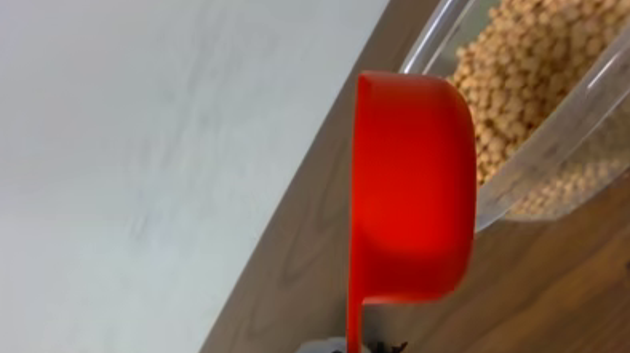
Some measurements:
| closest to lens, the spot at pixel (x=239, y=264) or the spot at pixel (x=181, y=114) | the spot at pixel (x=181, y=114) |
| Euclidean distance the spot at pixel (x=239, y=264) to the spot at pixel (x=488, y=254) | 468 millimetres |
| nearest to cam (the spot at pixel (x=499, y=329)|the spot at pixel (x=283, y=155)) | the spot at pixel (x=499, y=329) |
